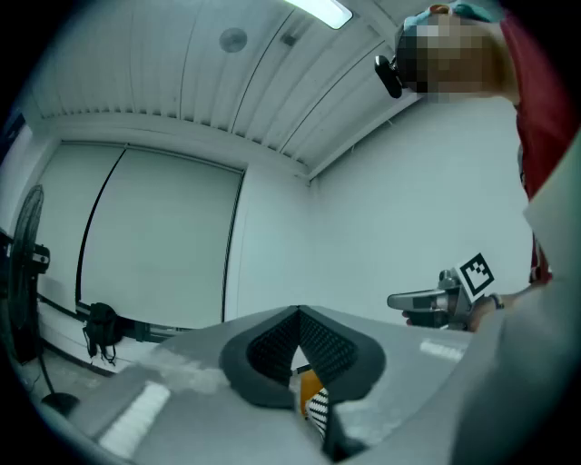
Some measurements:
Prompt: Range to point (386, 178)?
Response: 115.8 cm

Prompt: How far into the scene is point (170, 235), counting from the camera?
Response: 111.8 cm

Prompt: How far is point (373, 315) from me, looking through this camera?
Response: 102.4 cm

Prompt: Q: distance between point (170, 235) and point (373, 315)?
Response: 209.7 cm

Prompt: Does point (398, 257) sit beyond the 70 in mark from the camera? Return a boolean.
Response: false

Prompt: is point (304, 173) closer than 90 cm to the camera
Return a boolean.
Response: false

